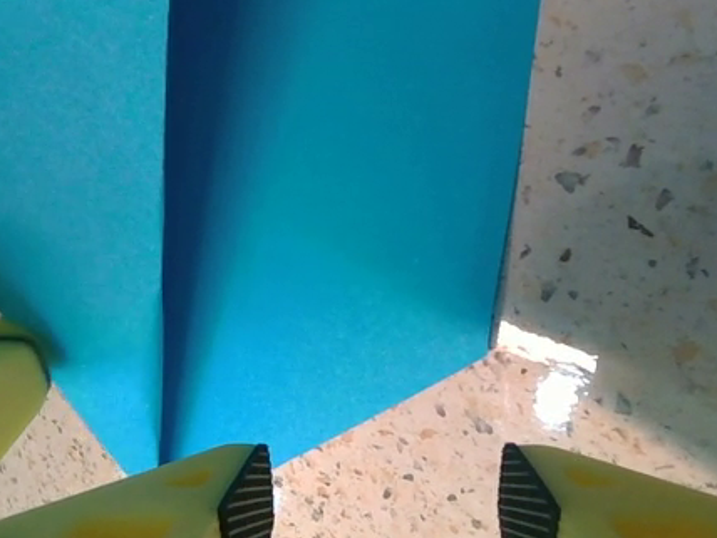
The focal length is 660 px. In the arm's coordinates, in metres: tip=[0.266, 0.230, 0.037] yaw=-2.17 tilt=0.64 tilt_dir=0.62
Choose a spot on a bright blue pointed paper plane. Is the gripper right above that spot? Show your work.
Bright blue pointed paper plane: pixel (218, 160)
Where the gripper would land: (484, 390)
Offset right in the image ≈ -0.054 m
Offset up in the image ≈ 0.038 m
Image right, in the arm's axes = (cos(yaw), sin(yaw)) = (cos(-2.17), sin(-2.17)) = (-0.564, -0.826)
Image up, in the arm's axes = (-sin(yaw), cos(yaw)) = (0.826, -0.564)
Move = offset right × image right + offset up × image up = -0.054 × (-0.564, -0.826) + 0.038 × (0.826, -0.564) = (0.062, 0.023) m
New position = tip + move = (0.266, 0.230) + (0.062, 0.023) = (0.328, 0.253) m
Distance to move = √(0.062² + 0.023²) = 0.066 m
Lined up (within 0.02 m)? 0.066 ≥ 0.02, so no
